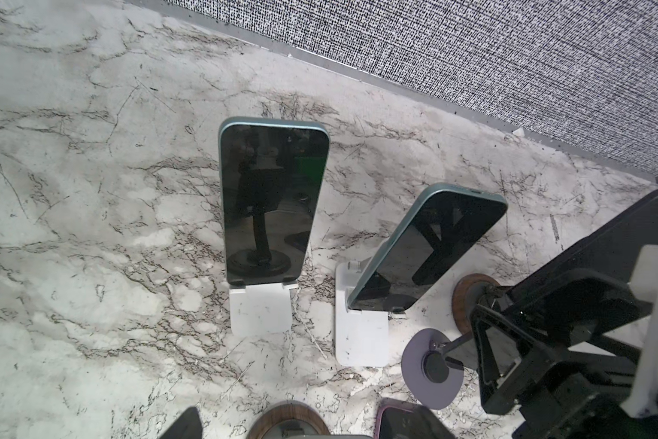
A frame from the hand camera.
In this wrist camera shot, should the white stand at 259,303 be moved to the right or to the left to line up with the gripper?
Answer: Right
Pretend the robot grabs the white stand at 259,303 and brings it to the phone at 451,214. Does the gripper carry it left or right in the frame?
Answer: Right
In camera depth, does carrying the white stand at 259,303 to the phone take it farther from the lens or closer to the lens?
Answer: Closer
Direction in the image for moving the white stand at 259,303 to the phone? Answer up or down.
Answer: Up
